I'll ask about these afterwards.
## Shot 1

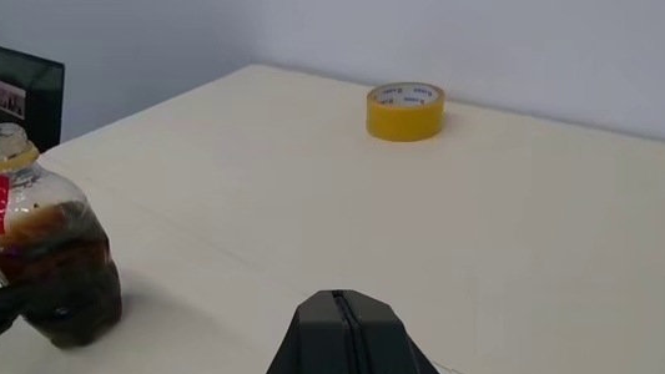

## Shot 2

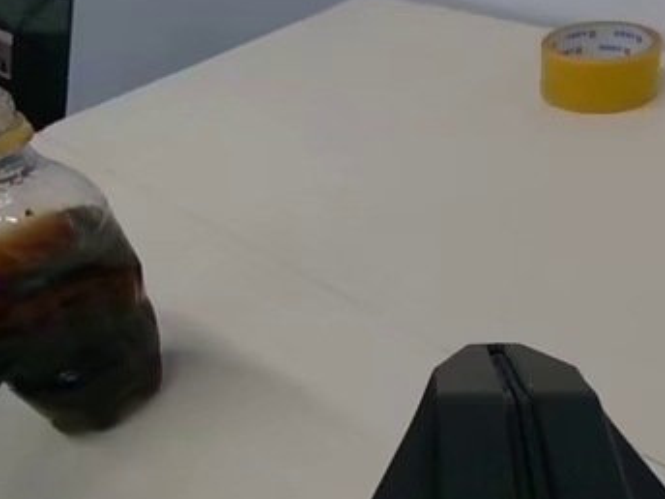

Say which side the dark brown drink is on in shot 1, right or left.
Left

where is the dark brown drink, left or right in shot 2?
Left

